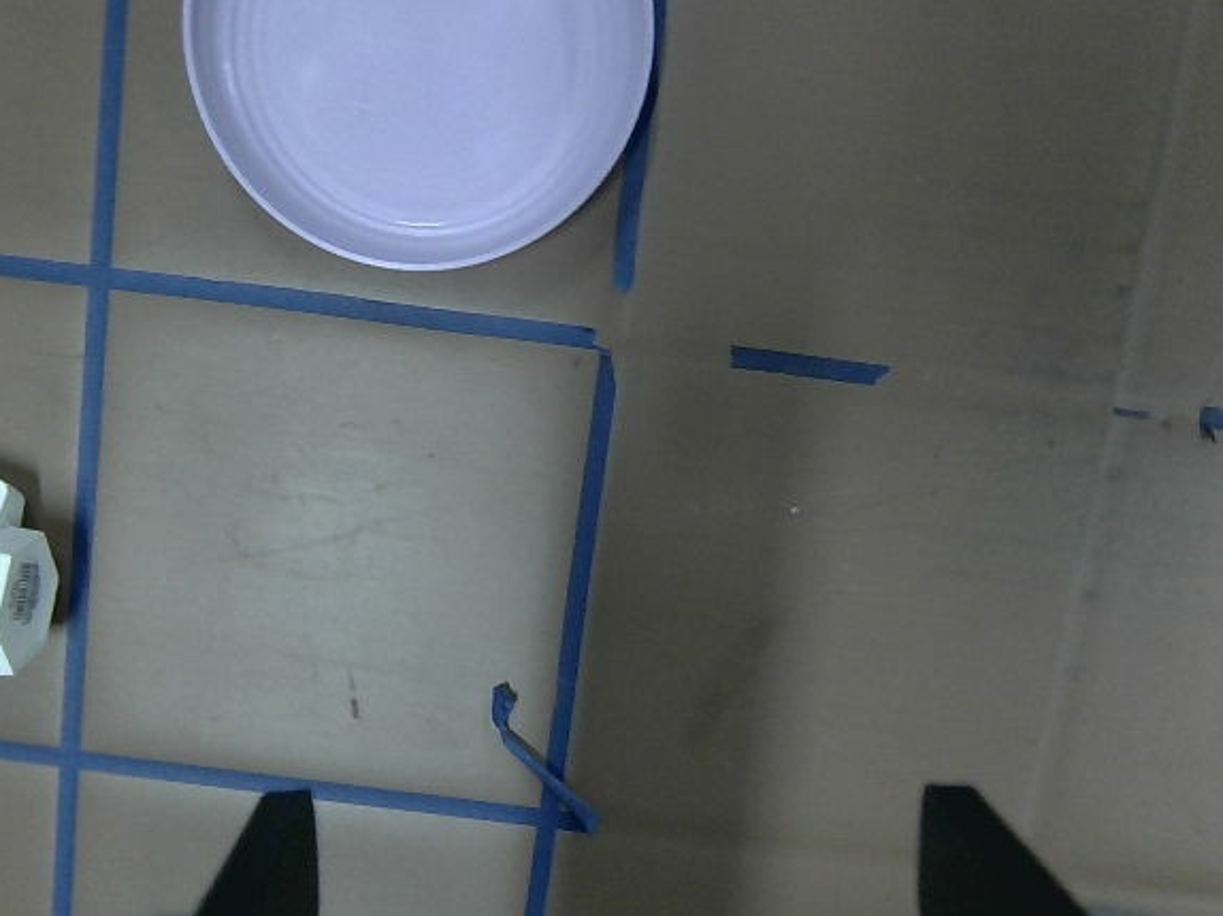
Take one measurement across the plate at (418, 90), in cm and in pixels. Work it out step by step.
Real size ≈ 19.2 cm
Edge pixels: (194, 100), (644, 100)
Apparent size = 644 - 194 = 450 px
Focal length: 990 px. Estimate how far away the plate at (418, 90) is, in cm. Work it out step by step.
Distance = focal length × real size / apparent size = 990 × 19.2 / 450 = 42.2 cm
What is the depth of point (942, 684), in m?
0.484
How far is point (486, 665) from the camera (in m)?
0.484
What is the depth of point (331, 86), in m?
0.441
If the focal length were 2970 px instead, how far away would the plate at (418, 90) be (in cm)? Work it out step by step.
Distance = focal length × real size / apparent size = 2970 × 19.2 / 450 = 126.7 cm
